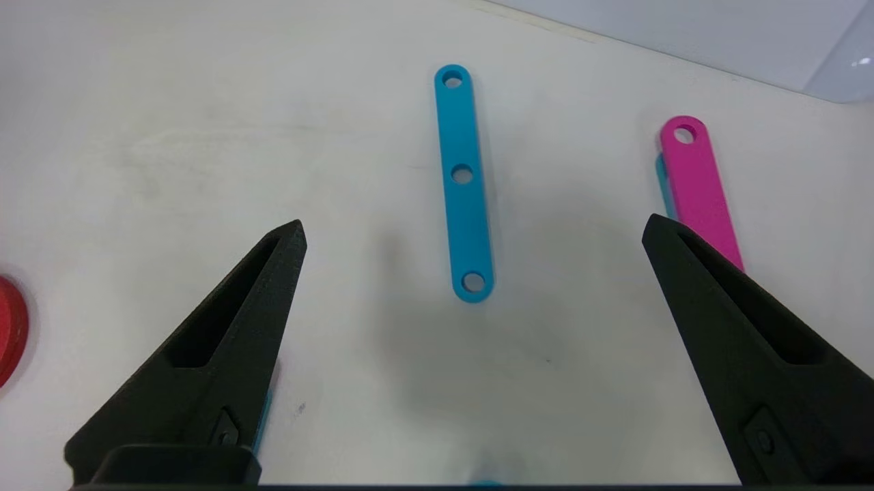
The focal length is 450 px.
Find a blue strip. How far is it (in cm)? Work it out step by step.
Location: (456, 113)
Opposite edges: (444, 185), (482, 181)
Span in pixels = √((482 − 444)² + (185 − 181)²) = 38 px
Real span ≈ 1.7 cm
Depth = focal length × real span / span in pixels = 450 × 1.7 / 38 = 20.1 cm
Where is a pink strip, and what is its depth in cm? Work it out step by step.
Location: (690, 161)
Opposite edges: (674, 202), (722, 189)
Span in pixels = √((722 − 674)² + (202 − 189)²) = 50 px
Real span ≈ 2.1 cm
Depth = focal length × real span / span in pixels = 450 × 2.1 / 50 = 18.9 cm
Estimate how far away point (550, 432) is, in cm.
17.7
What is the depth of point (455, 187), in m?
0.20
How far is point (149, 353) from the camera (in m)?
0.20
